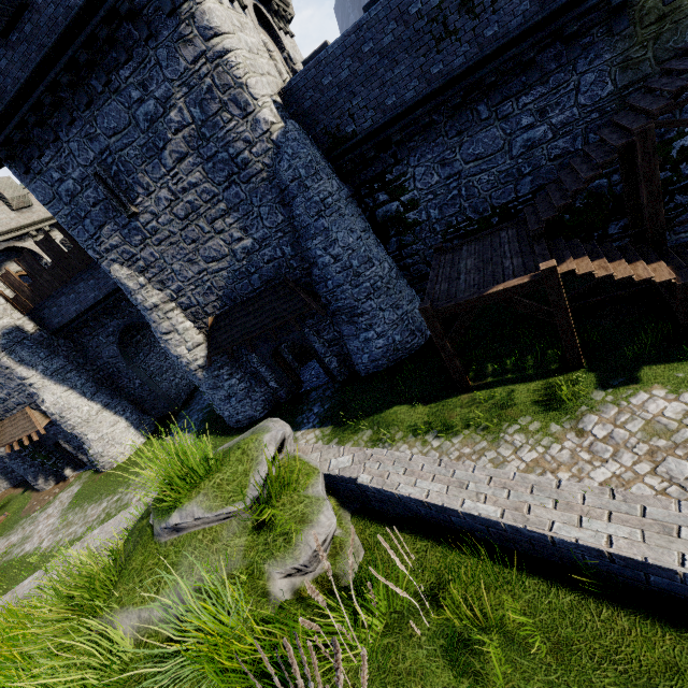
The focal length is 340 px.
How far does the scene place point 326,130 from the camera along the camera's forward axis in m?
11.7

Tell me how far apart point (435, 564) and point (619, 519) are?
157 cm

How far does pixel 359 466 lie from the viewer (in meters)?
4.34

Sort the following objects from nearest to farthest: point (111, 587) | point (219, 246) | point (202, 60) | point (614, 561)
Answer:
point (614, 561) → point (111, 587) → point (202, 60) → point (219, 246)

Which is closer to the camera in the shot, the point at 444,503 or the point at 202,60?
the point at 444,503

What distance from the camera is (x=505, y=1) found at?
8.73m

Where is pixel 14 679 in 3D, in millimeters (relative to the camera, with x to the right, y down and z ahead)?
(-3693, 3765, 3855)

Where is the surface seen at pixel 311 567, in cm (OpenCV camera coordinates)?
(-35, 240, 371)

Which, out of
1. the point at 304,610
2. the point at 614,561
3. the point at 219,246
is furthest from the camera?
the point at 219,246

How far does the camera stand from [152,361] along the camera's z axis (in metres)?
23.8

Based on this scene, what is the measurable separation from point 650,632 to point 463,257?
9.84 metres

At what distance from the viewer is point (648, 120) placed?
7.26 meters

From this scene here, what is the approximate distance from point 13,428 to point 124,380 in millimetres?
6784

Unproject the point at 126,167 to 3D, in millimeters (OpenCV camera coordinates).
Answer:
(-7594, -6169, 12000)

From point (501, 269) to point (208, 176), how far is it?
9.97 meters

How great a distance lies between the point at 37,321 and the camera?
20562 mm

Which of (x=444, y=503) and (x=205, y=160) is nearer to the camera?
(x=444, y=503)

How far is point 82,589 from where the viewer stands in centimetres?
398

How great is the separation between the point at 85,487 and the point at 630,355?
2843 cm

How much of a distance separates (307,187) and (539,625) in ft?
38.0

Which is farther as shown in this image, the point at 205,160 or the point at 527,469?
the point at 205,160

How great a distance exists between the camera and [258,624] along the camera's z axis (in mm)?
3307

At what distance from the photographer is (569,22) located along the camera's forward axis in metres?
8.70
